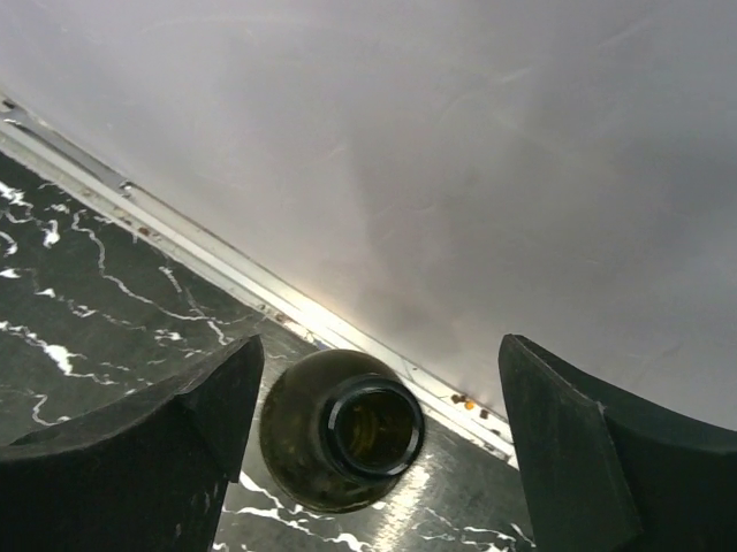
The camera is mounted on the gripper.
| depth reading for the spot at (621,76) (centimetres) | 9.2 |
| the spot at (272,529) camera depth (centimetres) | 37.6 |
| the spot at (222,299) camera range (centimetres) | 42.2 |
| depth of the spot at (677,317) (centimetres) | 14.6 |
